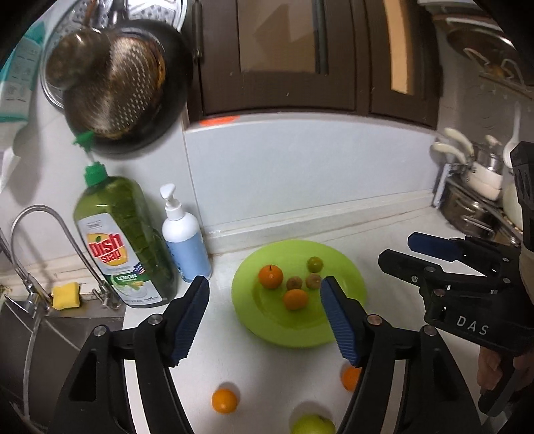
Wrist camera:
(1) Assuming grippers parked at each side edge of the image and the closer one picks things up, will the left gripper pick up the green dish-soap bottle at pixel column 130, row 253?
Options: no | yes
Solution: yes
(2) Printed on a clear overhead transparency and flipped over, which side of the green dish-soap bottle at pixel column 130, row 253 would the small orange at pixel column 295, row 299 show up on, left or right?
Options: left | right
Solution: left
